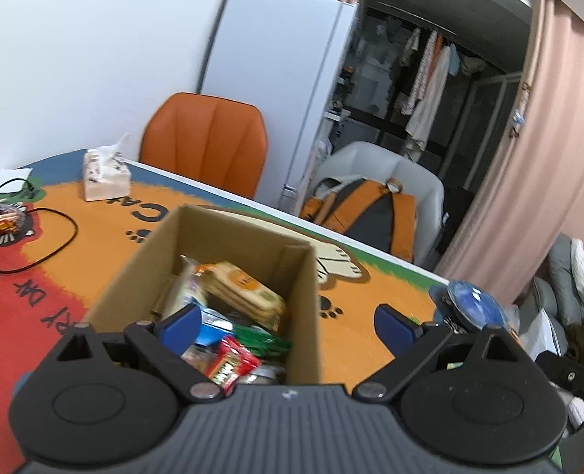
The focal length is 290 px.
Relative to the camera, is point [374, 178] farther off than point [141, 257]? Yes
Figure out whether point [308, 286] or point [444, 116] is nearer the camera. Point [308, 286]
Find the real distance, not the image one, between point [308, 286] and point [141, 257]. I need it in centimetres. 14.9 cm
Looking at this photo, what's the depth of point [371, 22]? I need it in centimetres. 240.8 cm
